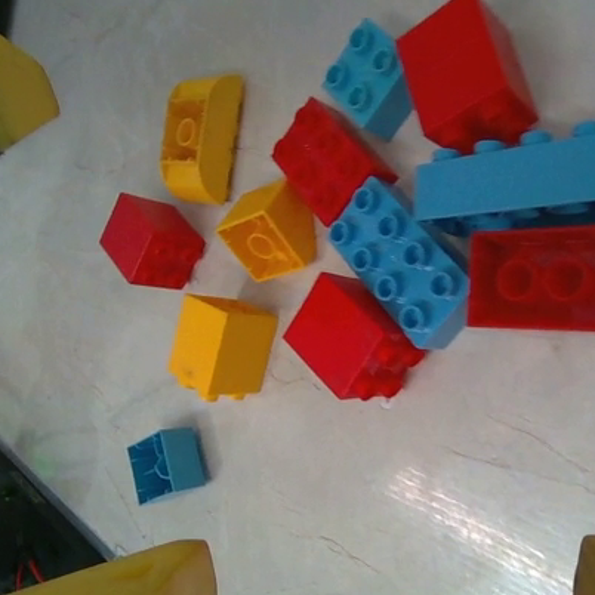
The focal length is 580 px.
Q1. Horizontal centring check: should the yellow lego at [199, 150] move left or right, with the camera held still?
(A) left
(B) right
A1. B

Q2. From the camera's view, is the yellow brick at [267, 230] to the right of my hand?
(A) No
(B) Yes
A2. A

